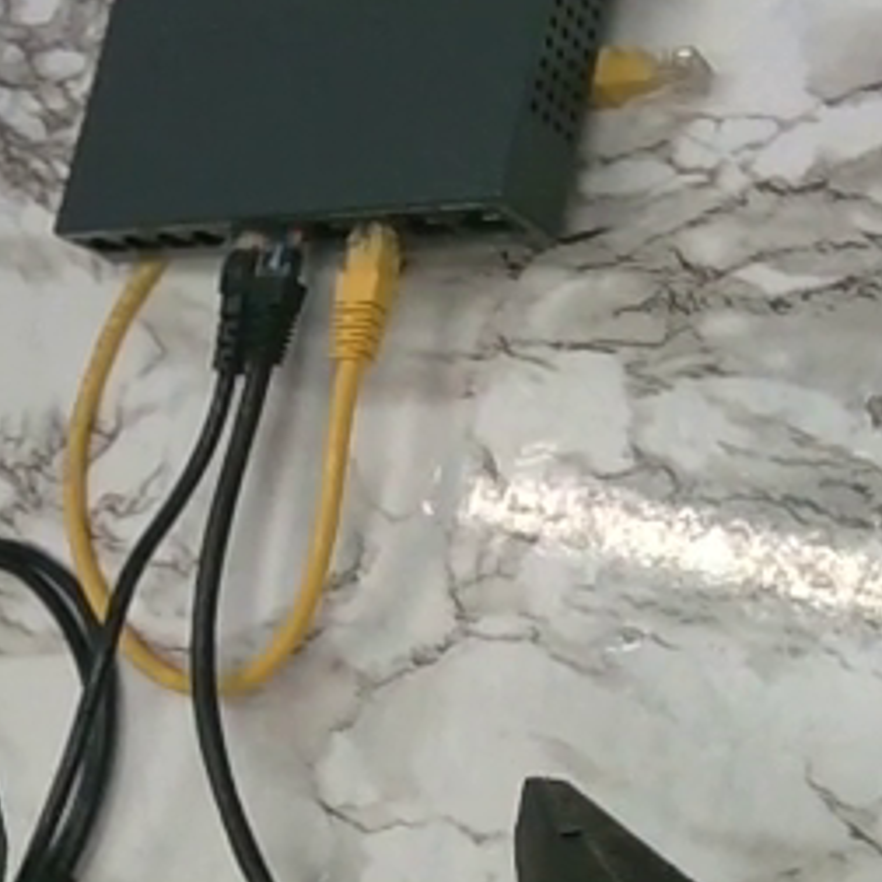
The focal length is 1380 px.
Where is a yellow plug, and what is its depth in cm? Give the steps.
Position in the image: (376, 250)
Edges: (347, 361), (381, 225)
Span in the image = √((381 - 347)² + (361 - 225)²) = 140 px
Real span ≈ 3.4 cm
Distance from the camera = focal length · real span / span in the image = 1380 · 3.4 / 140 = 33.5 cm
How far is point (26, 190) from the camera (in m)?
0.46
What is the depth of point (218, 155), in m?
0.36
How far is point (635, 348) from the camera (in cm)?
31.8
